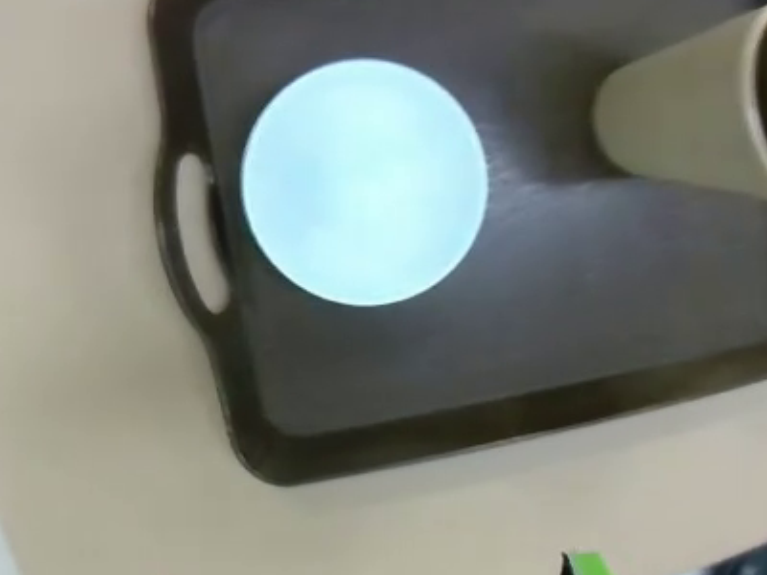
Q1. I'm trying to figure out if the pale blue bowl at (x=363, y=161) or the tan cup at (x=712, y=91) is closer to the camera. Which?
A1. tan cup

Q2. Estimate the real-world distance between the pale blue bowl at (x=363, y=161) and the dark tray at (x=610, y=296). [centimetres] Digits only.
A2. 17.4

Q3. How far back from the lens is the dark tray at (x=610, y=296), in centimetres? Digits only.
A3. 39.7

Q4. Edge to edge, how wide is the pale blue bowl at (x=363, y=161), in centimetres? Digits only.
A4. 11.5

